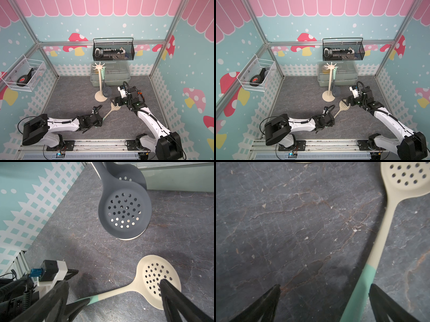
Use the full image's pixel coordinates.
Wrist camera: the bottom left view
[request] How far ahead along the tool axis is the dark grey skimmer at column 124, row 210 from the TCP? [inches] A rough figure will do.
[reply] 5 in.
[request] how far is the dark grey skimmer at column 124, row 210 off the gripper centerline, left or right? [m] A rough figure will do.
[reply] Right: 0.02 m.
